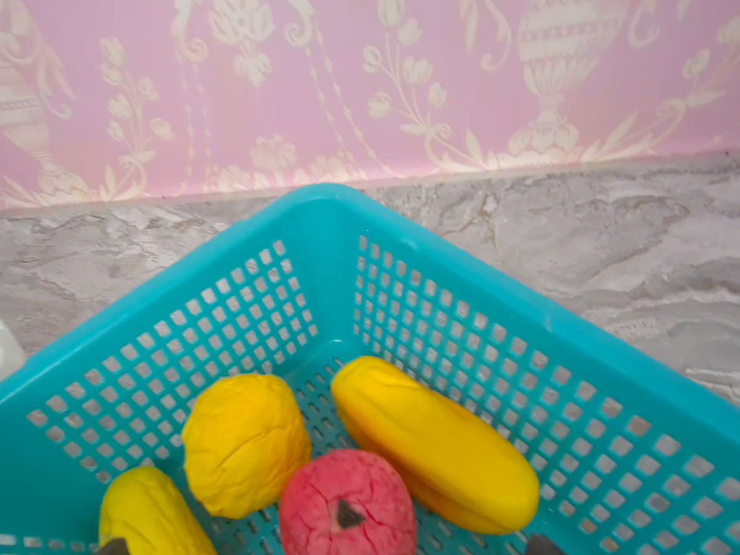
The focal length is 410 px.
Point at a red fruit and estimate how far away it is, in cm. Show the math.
Position in the image: (346, 508)
Edge pixels: (280, 528), (416, 528)
Apparent size = 416 - 280 = 136 px
Actual size ≈ 6.7 cm
Depth = focal length × actual size / apparent size = 410 × 6.7 / 136 = 20.2 cm
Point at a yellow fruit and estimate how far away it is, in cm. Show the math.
Position in the image: (244, 436)
Edge pixels: (185, 462), (304, 426)
Apparent size = √((304 - 185)² + (462 - 426)²) = 124 px
Actual size ≈ 7.0 cm
Depth = focal length × actual size / apparent size = 410 × 7.0 / 124 = 23.1 cm
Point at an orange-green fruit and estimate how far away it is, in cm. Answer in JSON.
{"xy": [465, 472], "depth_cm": 21.1}
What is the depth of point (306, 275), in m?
0.299
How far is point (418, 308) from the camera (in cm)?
25.1
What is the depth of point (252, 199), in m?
0.476
